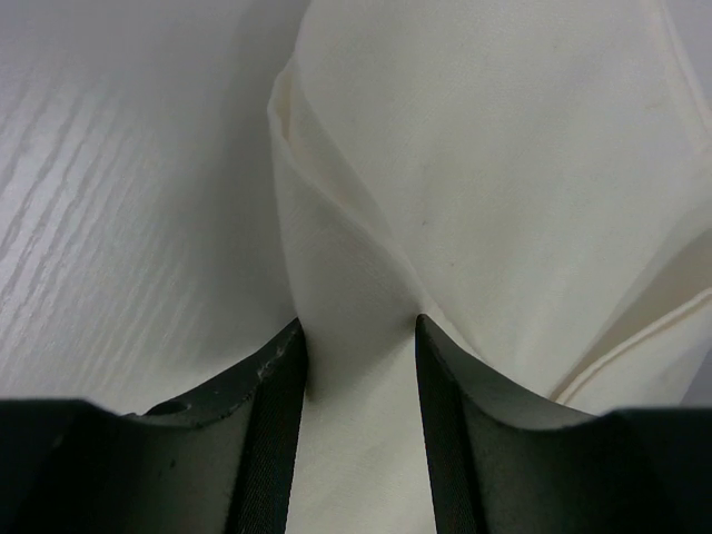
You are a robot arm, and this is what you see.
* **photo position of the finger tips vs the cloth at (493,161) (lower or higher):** lower
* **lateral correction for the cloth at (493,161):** right
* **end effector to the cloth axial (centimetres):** 4.7
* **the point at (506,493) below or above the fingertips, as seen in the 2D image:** below
